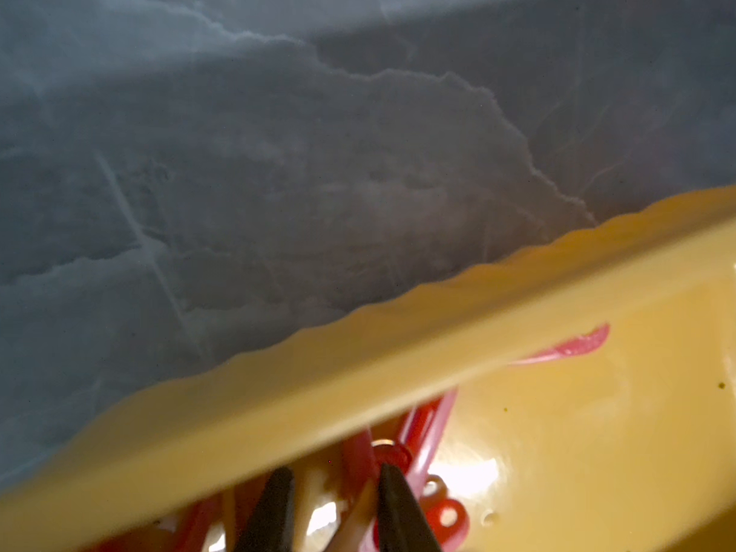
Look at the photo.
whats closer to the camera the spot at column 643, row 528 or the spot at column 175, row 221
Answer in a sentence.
Between the spot at column 643, row 528 and the spot at column 175, row 221, the one closer to the camera is the spot at column 175, row 221.

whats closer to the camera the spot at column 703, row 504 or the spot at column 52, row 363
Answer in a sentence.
Between the spot at column 703, row 504 and the spot at column 52, row 363, the one closer to the camera is the spot at column 52, row 363.

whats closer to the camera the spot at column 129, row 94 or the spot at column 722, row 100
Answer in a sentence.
Between the spot at column 129, row 94 and the spot at column 722, row 100, the one closer to the camera is the spot at column 129, row 94.

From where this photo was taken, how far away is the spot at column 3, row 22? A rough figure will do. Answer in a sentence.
Looking through the camera, the spot at column 3, row 22 is about 8 cm away.

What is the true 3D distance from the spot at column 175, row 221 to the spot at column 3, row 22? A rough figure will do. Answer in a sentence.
Measured point to point, the spot at column 175, row 221 and the spot at column 3, row 22 are 5 cm apart.

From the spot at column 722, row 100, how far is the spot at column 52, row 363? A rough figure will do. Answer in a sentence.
Taking depth into account, the spot at column 722, row 100 and the spot at column 52, row 363 are 21 cm apart.

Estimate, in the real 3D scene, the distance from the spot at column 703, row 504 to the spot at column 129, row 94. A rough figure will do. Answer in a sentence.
From the spot at column 703, row 504 to the spot at column 129, row 94 it is 21 cm.

